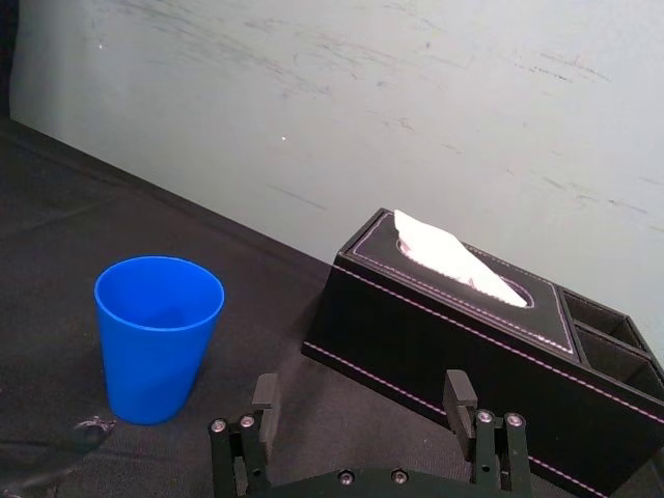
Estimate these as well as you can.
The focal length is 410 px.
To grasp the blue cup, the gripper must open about 5.3 centimeters.
